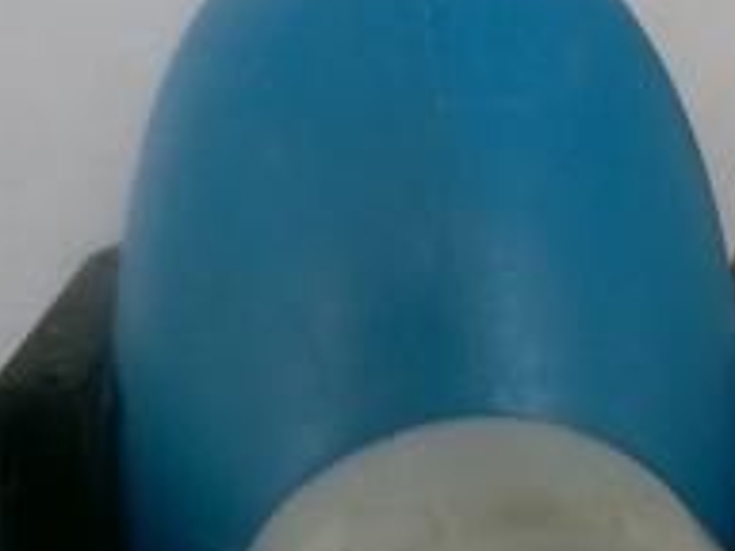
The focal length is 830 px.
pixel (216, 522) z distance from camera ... 7.0 centimetres.
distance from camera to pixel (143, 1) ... 20.4 centimetres.
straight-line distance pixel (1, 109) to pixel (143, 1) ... 4.6 centimetres.
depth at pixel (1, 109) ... 20.8 centimetres.
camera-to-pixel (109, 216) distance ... 21.8 centimetres.
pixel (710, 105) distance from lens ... 22.5 centimetres.
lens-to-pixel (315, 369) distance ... 6.9 centimetres.
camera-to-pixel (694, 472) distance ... 7.4 centimetres.
